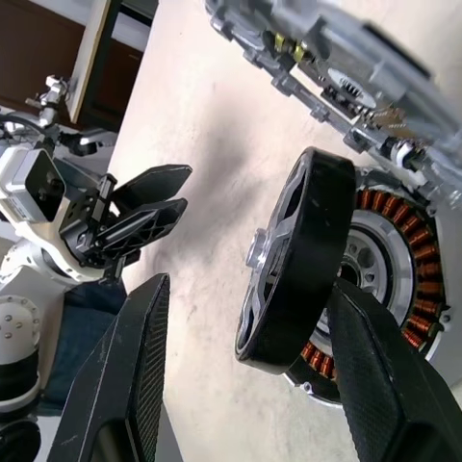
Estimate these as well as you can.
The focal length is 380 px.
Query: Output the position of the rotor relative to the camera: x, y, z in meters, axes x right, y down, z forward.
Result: [0.021, 0.008, 0.092]
